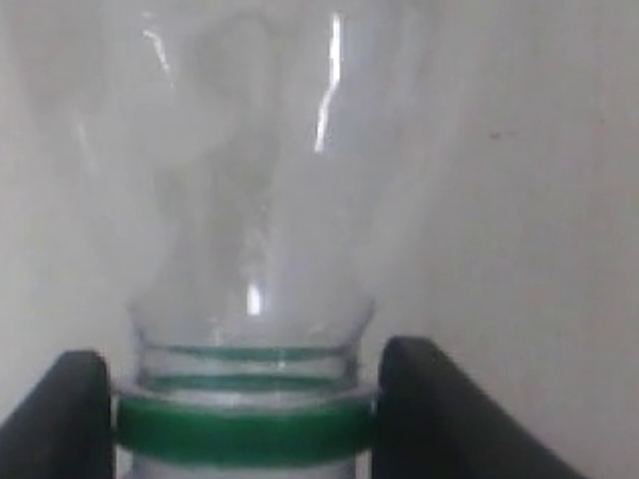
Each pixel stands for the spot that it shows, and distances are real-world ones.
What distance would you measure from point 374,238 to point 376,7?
3.5 centimetres

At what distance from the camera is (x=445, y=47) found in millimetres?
149

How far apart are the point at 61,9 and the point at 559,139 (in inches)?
3.14

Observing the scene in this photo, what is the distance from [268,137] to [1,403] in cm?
6.8

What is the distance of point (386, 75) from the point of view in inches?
5.90

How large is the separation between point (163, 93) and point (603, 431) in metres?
0.08

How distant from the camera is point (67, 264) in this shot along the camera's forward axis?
16.8 centimetres

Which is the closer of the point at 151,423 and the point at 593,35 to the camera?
the point at 151,423

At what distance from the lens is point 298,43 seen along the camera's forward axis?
0.15 m

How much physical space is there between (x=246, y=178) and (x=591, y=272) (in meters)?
0.05

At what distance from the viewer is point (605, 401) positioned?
0.15m

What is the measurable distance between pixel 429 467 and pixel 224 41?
75 millimetres

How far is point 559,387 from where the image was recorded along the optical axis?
14.8 centimetres

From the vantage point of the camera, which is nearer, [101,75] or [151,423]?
[151,423]

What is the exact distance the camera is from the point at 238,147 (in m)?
0.15

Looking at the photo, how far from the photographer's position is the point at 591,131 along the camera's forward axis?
14.7 cm

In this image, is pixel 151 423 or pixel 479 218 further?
pixel 479 218

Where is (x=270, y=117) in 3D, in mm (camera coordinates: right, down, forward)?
(-7, -18, 149)

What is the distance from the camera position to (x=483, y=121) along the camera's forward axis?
0.15 metres

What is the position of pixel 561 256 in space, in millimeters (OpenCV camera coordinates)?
(35, 2, 148)

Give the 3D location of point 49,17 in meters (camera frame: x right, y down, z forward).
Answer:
(-0.044, -0.036, 0.157)
